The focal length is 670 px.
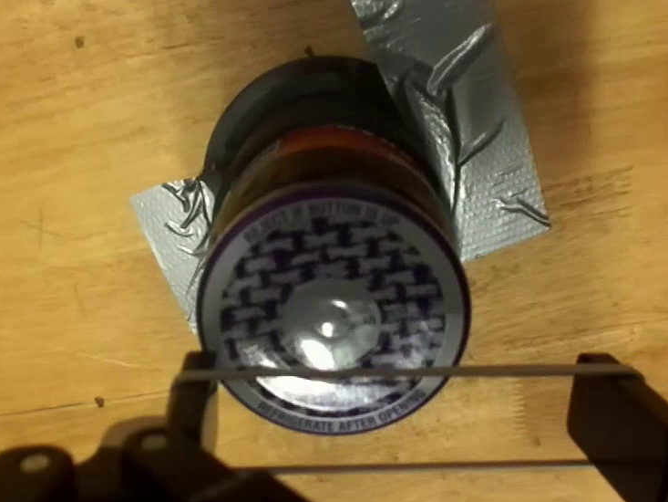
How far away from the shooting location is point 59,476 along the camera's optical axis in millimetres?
99

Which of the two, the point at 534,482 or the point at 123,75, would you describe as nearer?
the point at 123,75

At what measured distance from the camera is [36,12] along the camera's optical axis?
264 millimetres

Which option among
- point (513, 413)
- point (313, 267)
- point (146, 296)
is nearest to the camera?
point (313, 267)

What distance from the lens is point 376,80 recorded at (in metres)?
0.273

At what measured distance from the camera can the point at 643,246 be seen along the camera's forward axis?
0.302 m

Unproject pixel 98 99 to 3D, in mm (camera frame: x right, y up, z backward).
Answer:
(-99, 64, -276)

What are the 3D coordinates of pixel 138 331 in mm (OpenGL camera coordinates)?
(-94, -39, -314)

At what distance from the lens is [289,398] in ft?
0.546

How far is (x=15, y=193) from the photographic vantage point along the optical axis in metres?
0.290

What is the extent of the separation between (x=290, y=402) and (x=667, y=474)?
0.082 m

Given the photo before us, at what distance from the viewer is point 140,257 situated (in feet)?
0.988

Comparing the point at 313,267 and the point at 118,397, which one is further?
the point at 118,397

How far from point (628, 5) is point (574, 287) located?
0.116m

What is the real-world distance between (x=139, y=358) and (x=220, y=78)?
140mm

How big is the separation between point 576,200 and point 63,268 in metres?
0.230

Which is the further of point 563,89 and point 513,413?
point 513,413

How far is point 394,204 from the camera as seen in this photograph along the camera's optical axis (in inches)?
5.88

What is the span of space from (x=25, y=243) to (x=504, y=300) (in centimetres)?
22.1

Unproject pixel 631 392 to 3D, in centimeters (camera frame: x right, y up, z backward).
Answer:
(6.0, -2.9, -14.2)

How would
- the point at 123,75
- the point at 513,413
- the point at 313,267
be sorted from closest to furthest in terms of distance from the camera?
the point at 313,267 → the point at 123,75 → the point at 513,413

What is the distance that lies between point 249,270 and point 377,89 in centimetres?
13.9

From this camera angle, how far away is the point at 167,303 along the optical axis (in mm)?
309
